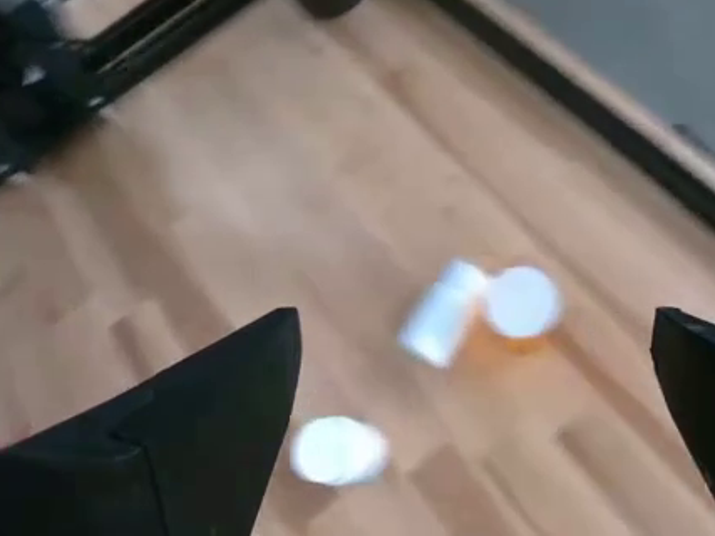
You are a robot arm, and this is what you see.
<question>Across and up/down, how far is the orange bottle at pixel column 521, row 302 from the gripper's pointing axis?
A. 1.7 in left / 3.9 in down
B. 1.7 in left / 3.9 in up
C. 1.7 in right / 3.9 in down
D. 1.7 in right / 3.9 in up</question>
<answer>C</answer>
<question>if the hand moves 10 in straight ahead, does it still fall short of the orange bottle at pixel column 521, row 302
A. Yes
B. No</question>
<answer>B</answer>
